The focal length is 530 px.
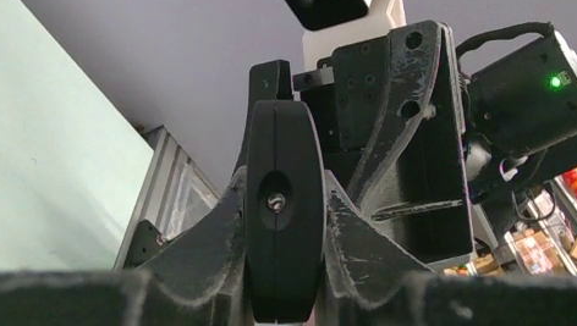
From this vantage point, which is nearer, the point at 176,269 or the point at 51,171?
the point at 176,269

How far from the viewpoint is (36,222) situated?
0.557m

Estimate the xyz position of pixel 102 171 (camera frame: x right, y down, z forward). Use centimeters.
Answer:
(-24.4, 1.0, 69.4)

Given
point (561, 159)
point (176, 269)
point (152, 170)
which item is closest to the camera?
point (176, 269)

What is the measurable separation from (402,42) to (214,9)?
0.581 metres

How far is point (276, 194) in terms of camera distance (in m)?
0.091

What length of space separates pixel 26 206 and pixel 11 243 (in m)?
0.048

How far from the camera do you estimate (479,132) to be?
29.2cm

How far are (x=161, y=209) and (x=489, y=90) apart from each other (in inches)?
22.87

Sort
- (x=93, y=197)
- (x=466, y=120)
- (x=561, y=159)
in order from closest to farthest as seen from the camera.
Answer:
1. (x=466, y=120)
2. (x=93, y=197)
3. (x=561, y=159)

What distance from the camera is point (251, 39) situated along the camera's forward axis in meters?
0.783

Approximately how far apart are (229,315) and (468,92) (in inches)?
10.21

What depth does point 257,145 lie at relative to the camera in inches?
3.60

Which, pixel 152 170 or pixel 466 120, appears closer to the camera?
pixel 466 120

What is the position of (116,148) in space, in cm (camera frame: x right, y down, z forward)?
(-24.1, -2.2, 74.1)

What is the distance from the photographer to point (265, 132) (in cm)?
9.3

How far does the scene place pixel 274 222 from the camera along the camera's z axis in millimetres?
88

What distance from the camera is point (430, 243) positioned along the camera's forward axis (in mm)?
222

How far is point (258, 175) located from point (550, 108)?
228 millimetres

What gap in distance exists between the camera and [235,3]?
0.749 m

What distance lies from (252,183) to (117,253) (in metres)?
0.610

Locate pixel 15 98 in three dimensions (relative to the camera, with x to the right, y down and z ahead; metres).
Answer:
(-0.315, -0.075, 0.603)
